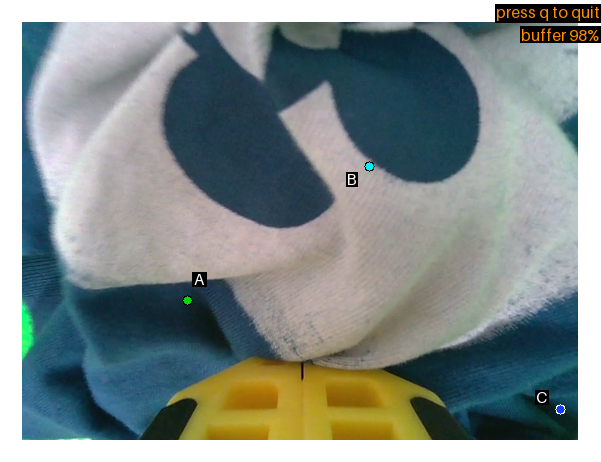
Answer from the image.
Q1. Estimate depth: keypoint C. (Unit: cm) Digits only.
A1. 10.1

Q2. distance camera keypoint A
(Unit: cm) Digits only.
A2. 7.9

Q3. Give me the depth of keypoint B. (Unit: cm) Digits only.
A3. 6.3

